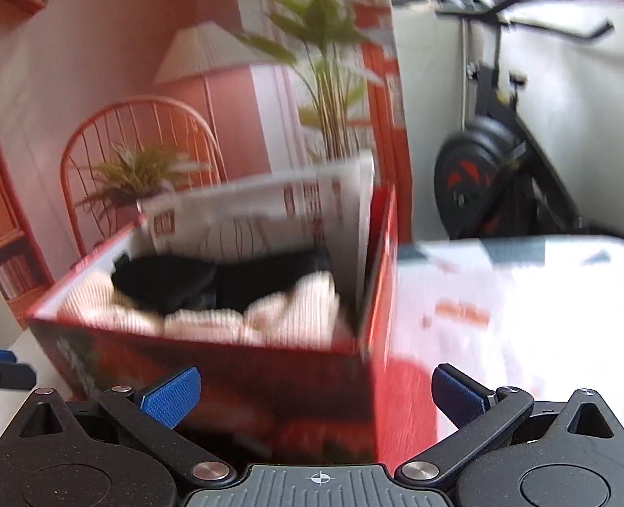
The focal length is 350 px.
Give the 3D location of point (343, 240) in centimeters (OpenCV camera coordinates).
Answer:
(3.1, -1.3, 35.5)

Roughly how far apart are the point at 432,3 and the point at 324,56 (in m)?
0.791

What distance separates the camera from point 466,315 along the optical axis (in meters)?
0.352

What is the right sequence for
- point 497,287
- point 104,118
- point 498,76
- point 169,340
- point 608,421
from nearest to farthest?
1. point 608,421
2. point 169,340
3. point 497,287
4. point 104,118
5. point 498,76

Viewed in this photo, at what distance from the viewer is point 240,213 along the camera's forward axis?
1.220 feet

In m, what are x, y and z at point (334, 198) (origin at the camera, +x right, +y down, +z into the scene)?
(0.022, -0.054, 0.349)

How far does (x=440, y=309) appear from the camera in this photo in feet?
1.216

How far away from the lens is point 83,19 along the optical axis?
58.1 centimetres

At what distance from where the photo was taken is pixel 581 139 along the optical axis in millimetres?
865

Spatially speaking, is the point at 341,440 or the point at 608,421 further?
the point at 341,440

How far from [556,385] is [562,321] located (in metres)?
0.095

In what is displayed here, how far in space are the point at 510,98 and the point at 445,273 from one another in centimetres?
73.4

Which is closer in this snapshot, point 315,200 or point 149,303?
point 149,303

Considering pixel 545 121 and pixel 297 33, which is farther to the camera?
pixel 545 121

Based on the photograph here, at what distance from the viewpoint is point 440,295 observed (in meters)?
0.394

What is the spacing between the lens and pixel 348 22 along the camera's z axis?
2.546 feet

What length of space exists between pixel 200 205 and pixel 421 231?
1.198 meters

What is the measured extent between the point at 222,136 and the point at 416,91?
0.812 m

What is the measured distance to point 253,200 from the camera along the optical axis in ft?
1.209

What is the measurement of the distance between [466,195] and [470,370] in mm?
977

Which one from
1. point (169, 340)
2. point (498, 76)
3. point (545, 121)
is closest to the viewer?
point (169, 340)

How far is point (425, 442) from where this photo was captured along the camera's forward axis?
232mm

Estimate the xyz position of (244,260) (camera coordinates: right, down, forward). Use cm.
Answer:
(-6.9, 0.7, 36.2)
